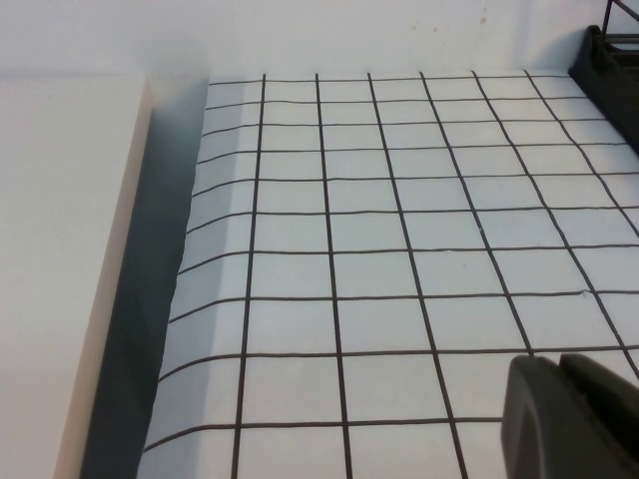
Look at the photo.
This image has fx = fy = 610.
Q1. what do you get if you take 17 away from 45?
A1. 28

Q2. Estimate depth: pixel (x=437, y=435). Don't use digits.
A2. thirty-one centimetres

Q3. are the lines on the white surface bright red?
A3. no, the lines on it are black or very dark.

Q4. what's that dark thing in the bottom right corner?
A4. it looks like the dark fingers or jaws of the gripper.

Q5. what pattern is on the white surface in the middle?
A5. a grid of dark lines

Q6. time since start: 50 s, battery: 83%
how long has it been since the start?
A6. 50 seconds

